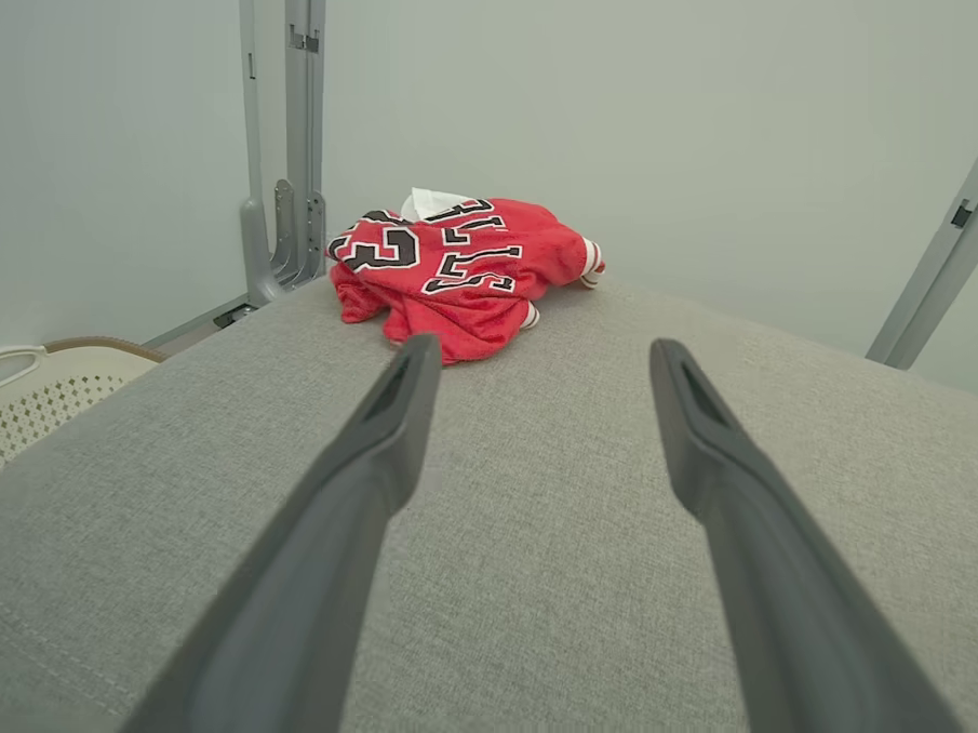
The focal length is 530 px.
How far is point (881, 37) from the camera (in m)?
0.564
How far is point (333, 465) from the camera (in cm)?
7.8
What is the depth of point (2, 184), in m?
0.486
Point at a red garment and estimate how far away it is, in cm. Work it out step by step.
Pixel: (458, 269)
Endpoints: (338, 296), (603, 264)
Span in the image = sqrt((603 - 338)**2 + (296 - 264)**2) = 267 px
True span ~ 20.2 cm
Distance = focal length * true span / span in the image = 530 * 20.2 / 267 = 40.1 cm
